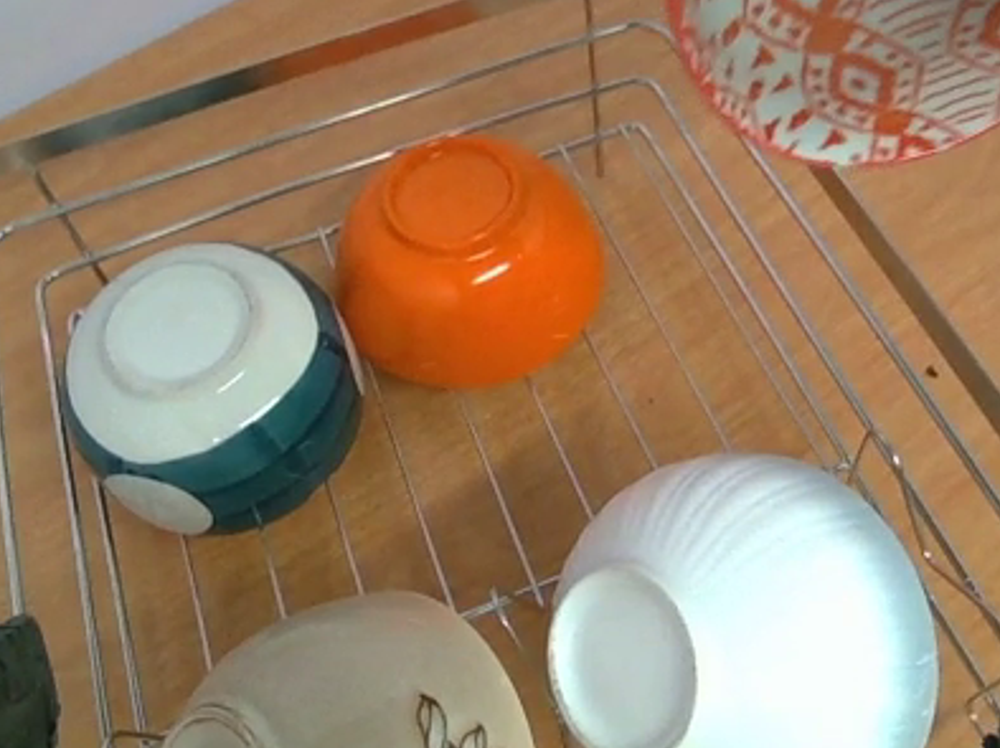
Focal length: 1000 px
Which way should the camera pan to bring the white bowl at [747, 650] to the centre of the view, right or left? Right
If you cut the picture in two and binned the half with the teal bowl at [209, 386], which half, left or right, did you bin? Left
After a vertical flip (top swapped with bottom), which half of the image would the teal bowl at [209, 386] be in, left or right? Left
